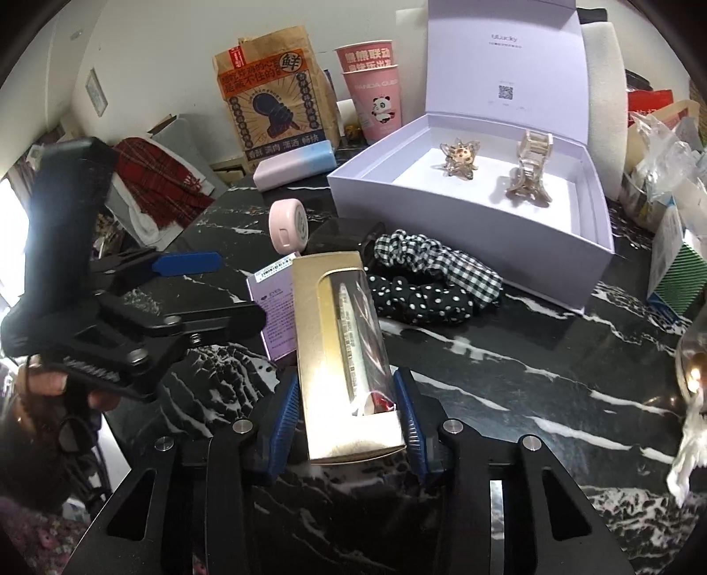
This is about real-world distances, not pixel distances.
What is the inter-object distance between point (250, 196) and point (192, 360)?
269 millimetres

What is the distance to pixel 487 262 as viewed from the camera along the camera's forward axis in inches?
6.94

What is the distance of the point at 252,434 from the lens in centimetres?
7.4

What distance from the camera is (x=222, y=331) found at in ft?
0.376

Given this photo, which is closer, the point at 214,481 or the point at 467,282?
the point at 214,481

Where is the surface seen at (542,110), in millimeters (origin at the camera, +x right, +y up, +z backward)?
(236, 233, -204)

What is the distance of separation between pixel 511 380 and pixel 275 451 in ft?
0.440

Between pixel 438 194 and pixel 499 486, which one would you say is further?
pixel 438 194

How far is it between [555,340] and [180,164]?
3.623ft

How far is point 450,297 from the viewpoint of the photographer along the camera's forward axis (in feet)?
0.520

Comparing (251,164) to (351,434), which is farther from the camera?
(251,164)

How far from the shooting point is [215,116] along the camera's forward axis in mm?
783

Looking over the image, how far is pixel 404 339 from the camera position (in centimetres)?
17.1

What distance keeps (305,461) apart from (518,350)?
145 mm

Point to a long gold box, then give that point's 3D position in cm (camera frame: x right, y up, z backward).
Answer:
[340, 354], at (-0.3, -2.1, -11.0)

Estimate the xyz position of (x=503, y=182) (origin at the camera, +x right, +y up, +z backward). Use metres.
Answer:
(0.177, 0.137, -0.254)

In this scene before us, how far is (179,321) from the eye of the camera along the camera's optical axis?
0.099 meters

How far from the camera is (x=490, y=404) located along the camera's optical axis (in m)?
0.131
